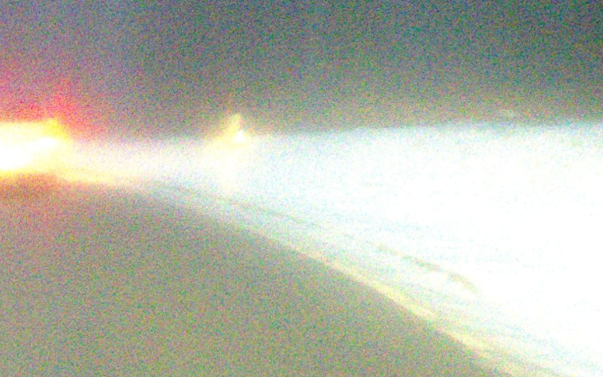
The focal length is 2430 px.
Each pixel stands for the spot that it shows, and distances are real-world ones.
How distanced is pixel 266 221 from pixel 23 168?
6.19 metres

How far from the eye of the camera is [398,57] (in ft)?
150

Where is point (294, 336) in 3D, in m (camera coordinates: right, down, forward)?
(-0.04, 0.85, 14.15)

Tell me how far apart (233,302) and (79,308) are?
1.03 m

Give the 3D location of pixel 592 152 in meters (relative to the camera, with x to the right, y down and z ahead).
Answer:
(2.90, -0.36, 24.20)

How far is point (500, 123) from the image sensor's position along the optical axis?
31.4 metres

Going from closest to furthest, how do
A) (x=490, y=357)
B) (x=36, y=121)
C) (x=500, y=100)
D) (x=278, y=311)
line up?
(x=490, y=357) < (x=278, y=311) < (x=36, y=121) < (x=500, y=100)

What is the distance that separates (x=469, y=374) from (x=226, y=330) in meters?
2.22

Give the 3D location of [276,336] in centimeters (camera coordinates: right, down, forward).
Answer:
(-14, 85, 1408)

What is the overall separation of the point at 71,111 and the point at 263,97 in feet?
7.76

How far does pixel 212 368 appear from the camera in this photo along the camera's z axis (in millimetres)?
12387

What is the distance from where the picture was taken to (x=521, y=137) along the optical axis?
26710 mm

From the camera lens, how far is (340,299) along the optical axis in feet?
53.3

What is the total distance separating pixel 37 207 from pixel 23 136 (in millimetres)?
916

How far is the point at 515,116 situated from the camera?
102 ft

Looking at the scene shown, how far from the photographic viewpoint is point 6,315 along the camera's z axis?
14.6m

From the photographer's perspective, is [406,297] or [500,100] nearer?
[406,297]

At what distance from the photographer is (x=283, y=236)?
22.8m

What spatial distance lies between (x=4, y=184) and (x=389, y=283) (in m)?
12.7

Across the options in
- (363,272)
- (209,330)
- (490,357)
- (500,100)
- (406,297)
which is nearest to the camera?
(490,357)

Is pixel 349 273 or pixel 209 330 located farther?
pixel 349 273

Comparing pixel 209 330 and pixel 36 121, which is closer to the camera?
pixel 209 330

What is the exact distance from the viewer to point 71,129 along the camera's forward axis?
97.3ft
